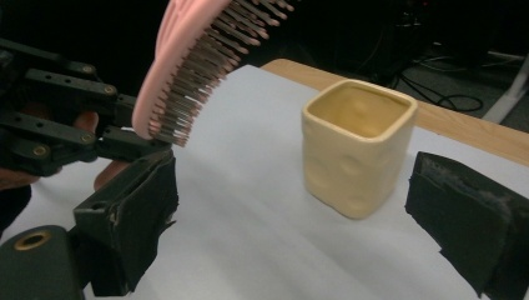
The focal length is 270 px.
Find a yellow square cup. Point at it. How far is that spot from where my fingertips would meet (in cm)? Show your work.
Where the fingertips would meet: pixel (285, 165), depth: about 11.2 cm
Yellow square cup: pixel (358, 143), depth: about 21.0 cm
Ahead = object depth - fingertip depth = 21.0 - 11.2 = 9.8 cm
Right of the fingertips: about 6.5 cm
Down from the fingertips: about -1.2 cm
Distance = sqrt(ahead^2 + right^2 + down^2) = sqrt(9.8^2 + 6.5^2 + (-1.2)^2) = 11.8 cm
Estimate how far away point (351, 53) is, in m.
1.53
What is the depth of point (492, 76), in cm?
154.7
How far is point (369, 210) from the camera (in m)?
0.27
